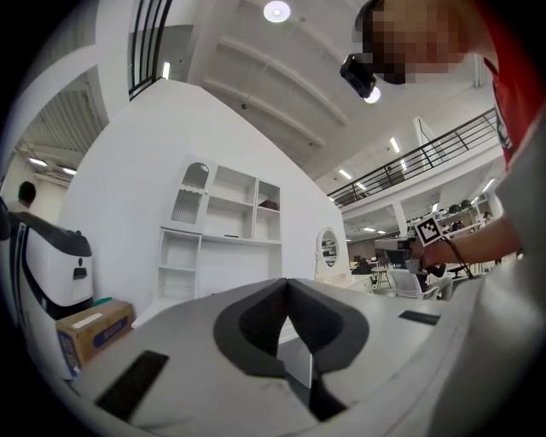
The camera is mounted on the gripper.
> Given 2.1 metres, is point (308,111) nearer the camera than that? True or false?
False.
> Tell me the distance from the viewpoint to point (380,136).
3.02 metres.
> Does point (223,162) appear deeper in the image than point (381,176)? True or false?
False.
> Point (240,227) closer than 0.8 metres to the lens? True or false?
False.
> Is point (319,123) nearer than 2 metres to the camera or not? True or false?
False.
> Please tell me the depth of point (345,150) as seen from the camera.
4.02 metres.
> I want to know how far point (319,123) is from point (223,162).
4.04 metres.
